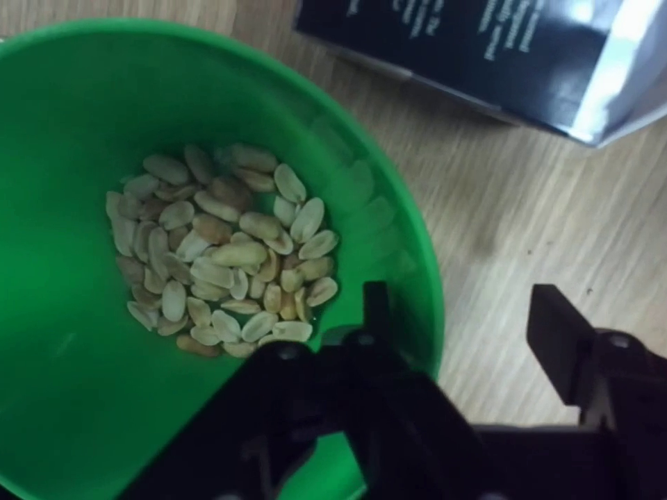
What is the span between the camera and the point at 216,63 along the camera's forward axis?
135 mm

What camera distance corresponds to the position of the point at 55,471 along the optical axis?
0.174 meters

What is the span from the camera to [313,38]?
0.117 meters

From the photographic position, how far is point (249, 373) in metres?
0.111

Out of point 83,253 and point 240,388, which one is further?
point 83,253

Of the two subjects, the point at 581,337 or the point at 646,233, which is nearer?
the point at 581,337

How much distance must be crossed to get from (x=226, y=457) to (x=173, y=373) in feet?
0.434

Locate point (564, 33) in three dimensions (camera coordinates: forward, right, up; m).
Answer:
(0.110, 0.052, 0.048)

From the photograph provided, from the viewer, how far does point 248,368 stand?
0.371ft

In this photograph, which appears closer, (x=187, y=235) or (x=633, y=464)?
(x=633, y=464)

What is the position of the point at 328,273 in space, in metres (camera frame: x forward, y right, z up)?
(0.196, -0.002, -0.009)

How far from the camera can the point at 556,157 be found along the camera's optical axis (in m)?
0.180

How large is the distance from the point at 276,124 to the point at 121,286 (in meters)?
0.097

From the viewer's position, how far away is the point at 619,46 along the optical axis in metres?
0.110

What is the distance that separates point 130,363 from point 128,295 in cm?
2.7

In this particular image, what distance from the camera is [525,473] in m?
0.081

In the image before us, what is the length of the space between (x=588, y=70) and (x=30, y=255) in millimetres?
180
